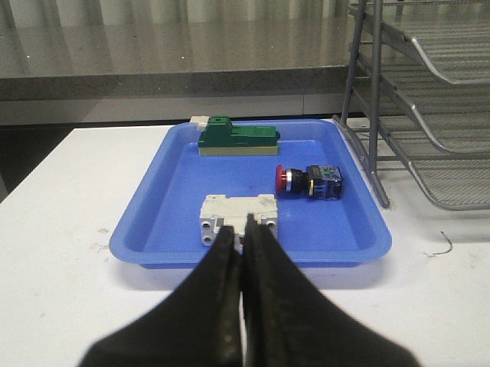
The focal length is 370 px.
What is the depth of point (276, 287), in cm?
8.0
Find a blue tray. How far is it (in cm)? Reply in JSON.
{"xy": [152, 191], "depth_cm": 44.3}
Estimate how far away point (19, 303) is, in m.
0.326
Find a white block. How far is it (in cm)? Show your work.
Location: (237, 217)
Edges: (200, 222), (277, 222)
Span in the image = 277 - 200 = 77 px
Real span ~ 7.5 cm
Depth = focal length * real span / span in the image = 370 * 7.5 / 77 = 36.0 cm
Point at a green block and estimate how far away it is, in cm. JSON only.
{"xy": [234, 139], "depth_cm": 54.8}
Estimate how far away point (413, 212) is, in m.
0.425
